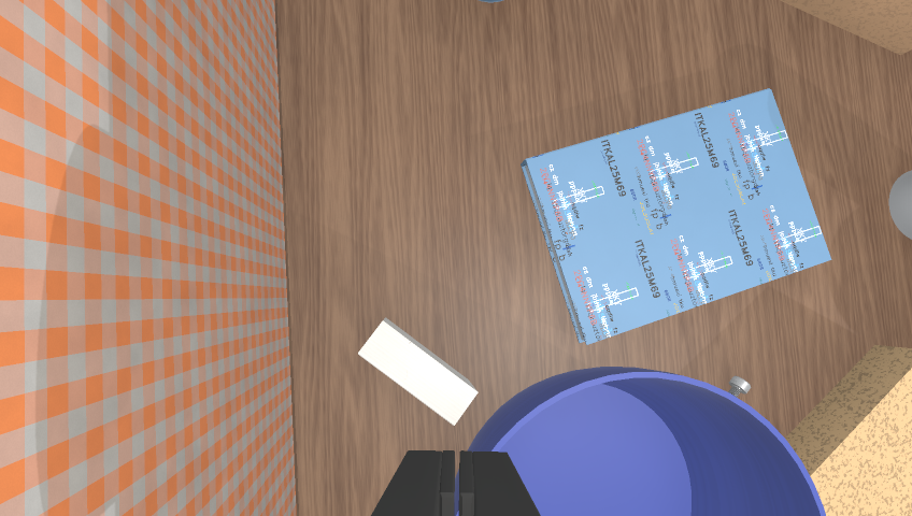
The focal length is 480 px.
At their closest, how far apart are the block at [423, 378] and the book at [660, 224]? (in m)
0.074

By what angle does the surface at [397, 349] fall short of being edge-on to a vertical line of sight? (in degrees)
90

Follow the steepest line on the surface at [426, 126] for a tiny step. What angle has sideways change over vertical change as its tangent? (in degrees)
90

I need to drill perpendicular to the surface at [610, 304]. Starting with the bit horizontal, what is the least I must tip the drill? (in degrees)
90

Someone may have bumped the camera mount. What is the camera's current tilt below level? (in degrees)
82

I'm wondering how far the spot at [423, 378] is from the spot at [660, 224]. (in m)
0.178

